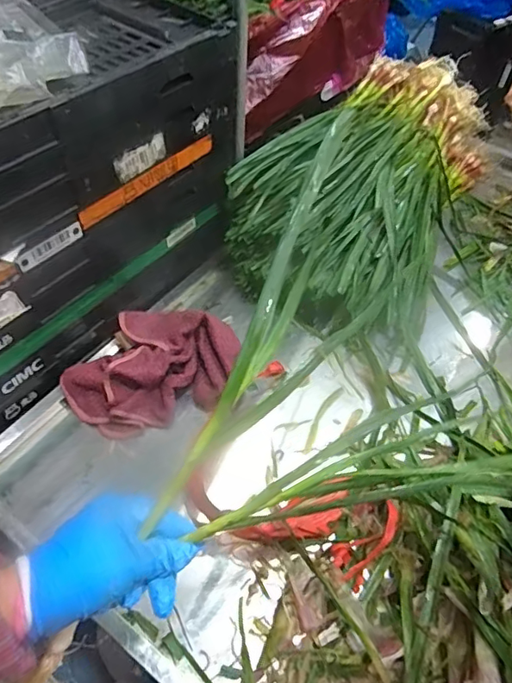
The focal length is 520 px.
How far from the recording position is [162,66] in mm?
531

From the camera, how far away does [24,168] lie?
481 millimetres

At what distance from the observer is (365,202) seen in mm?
759

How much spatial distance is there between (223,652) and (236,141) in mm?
610

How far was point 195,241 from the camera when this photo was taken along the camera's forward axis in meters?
0.784

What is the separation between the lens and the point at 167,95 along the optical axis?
1.835 feet

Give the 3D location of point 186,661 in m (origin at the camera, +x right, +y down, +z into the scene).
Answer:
(-0.067, 0.308, 0.506)

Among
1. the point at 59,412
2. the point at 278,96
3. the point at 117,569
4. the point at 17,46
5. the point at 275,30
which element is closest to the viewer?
the point at 117,569

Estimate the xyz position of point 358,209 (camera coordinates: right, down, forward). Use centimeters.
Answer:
(14.6, -18.8, 74.9)

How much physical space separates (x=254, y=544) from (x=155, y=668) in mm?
152

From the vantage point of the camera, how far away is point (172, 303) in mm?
770

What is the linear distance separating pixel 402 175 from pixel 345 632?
0.623 metres

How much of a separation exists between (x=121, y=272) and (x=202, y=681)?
0.465m

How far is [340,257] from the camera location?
74.0 cm

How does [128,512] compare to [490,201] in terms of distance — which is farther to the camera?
[490,201]

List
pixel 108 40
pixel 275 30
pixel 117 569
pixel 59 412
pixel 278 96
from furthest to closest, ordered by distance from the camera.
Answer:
1. pixel 278 96
2. pixel 275 30
3. pixel 59 412
4. pixel 108 40
5. pixel 117 569

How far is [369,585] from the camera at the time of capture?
54.4cm

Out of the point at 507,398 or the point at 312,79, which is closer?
the point at 507,398

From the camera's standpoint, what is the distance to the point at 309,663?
49.5 centimetres

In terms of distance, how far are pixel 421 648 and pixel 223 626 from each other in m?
0.191

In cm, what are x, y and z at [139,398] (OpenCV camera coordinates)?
(-14.7, 7.2, 66.0)

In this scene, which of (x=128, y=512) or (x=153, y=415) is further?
(x=153, y=415)

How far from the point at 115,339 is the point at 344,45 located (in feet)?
2.236
